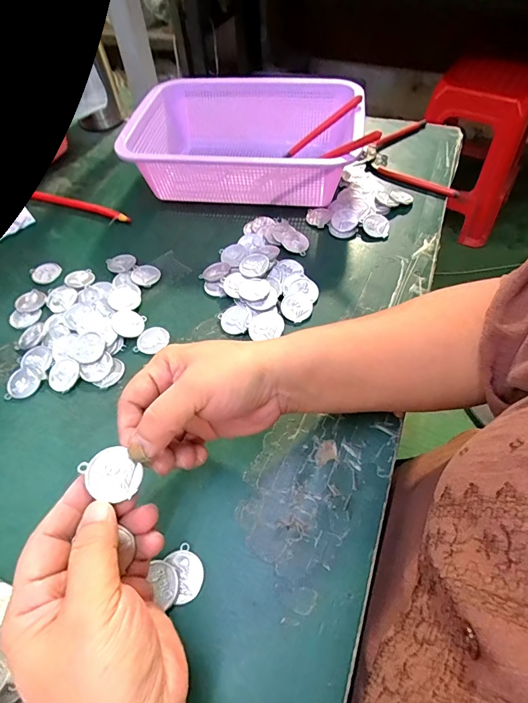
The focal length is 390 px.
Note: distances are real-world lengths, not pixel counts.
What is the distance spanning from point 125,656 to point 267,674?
103 millimetres

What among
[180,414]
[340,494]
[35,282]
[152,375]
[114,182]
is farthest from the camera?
[114,182]

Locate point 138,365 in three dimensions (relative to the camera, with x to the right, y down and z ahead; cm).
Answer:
(-11.2, 1.2, 35.0)

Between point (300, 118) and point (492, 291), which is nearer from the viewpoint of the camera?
point (492, 291)

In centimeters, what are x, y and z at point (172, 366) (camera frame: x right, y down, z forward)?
(-5.7, 0.9, 24.4)

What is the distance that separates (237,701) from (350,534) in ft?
0.36

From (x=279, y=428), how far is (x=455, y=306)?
0.16 m

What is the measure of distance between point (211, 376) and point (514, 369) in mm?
184

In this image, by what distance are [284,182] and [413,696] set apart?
414 millimetres

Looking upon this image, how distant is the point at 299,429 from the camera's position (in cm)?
30.5

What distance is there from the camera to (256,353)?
0.24 meters

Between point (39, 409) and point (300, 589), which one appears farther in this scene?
point (39, 409)

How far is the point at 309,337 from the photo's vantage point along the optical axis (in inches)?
10.16

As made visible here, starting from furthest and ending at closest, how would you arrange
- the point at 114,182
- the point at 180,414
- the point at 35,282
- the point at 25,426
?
the point at 114,182
the point at 35,282
the point at 25,426
the point at 180,414

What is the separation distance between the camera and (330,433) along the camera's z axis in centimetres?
30.0

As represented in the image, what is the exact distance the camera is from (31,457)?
30.6 cm

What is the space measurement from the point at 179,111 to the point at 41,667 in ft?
1.86

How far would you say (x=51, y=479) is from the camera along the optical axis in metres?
0.29

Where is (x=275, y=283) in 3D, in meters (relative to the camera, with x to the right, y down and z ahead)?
(0.011, -0.066, 0.381)

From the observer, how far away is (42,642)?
0.16 m

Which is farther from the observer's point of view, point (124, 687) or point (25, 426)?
point (25, 426)

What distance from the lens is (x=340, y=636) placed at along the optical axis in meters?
0.23

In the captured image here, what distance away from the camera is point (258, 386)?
0.769 ft
